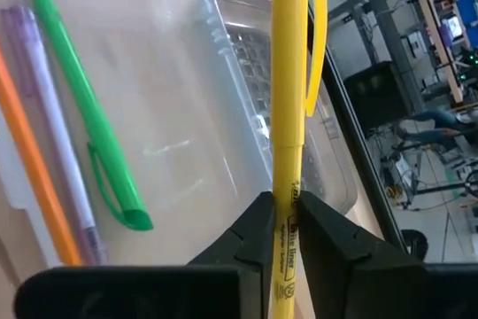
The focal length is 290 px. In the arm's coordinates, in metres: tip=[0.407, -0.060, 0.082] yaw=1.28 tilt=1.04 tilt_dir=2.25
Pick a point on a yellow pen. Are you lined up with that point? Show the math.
Yellow pen: pixel (291, 133)
Where the gripper would land if lowered straight down: (172, 235)
Gap right in the image: about -0.021 m (measured in the arm's xy plane; from this camera angle, the point appears right of the landing spot)
Gap up in the image: about 0.016 m
Image right, in the arm's axes = (cos(yaw), sin(yaw)) = (cos(1.28), sin(1.28)) = (0.287, 0.958)
Image up, in the arm's axes = (-sin(yaw), cos(yaw)) = (-0.958, 0.287)
Move = gap right * image right + gap up * image up = -0.021 * (0.287, 0.958) + 0.016 * (-0.958, 0.287) = (-0.021, -0.016) m
Goal = tip + move = (0.407, -0.060) + (-0.021, -0.016) = (0.386, -0.076) m
Distance to move = sqrt((-0.021)^2 + (-0.016)^2) = 0.026 m
Lined up (within 0.02 m)? 0.026 >= 0.02, so no
